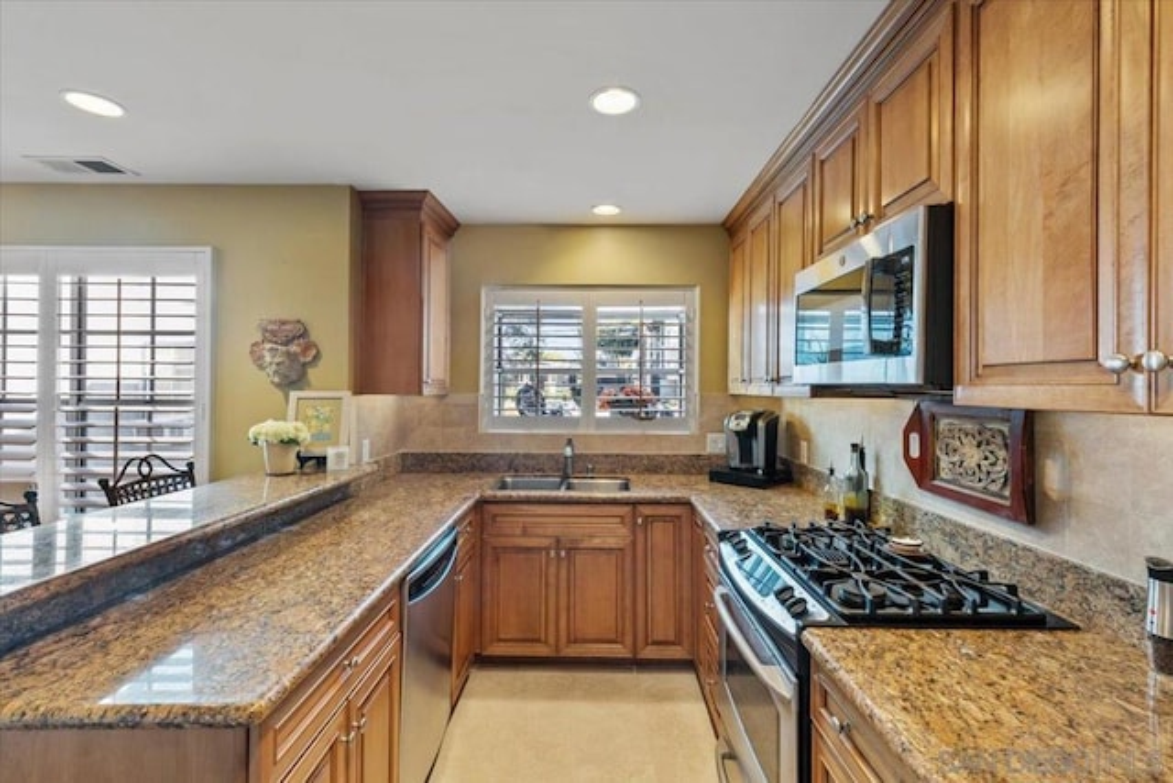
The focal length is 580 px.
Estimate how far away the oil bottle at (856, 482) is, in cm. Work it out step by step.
Edge pixels: (857, 442), (857, 521)
Physical size ≈ 31.8 cm
Apparent size = 521 − 442 = 79 px
Depth = focal length × physical size / apparent size = 580 × 31.8 / 79 = 233.5 cm
